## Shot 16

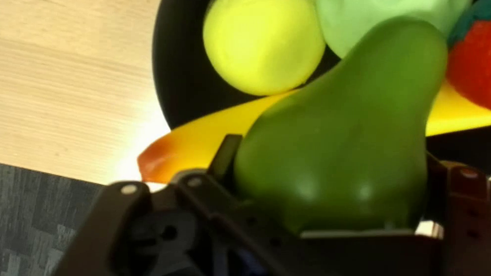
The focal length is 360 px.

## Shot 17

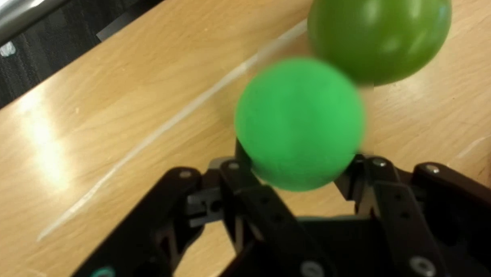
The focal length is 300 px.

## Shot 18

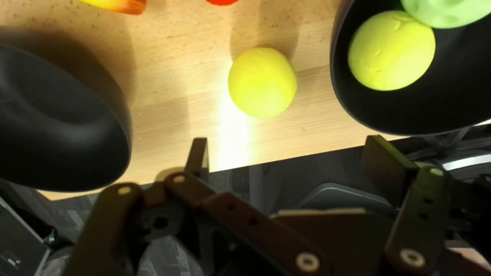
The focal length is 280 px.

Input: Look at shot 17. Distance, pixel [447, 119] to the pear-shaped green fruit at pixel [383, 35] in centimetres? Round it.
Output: 11 centimeters
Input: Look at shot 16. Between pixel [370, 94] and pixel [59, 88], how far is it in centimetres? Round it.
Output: 23 centimeters
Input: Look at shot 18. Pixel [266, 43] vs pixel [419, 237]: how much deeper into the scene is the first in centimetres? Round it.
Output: 18 centimeters
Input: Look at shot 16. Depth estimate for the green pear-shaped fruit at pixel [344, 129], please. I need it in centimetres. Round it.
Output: 11 centimeters
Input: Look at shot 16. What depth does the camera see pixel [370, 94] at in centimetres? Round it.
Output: 12 centimeters
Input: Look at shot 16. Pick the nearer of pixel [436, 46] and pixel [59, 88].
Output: Pixel [436, 46]
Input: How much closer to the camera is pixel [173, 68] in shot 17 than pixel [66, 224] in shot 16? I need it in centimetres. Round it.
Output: 127 centimeters
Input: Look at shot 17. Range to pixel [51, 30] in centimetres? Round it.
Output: 92 centimeters
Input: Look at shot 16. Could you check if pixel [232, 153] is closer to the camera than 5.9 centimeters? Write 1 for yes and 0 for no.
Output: 0
